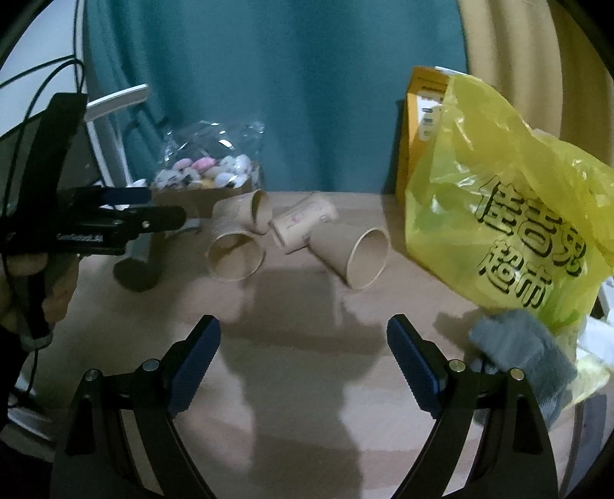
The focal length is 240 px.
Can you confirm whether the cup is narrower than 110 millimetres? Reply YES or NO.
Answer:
YES.
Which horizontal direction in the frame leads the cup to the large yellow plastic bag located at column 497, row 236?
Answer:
Right.
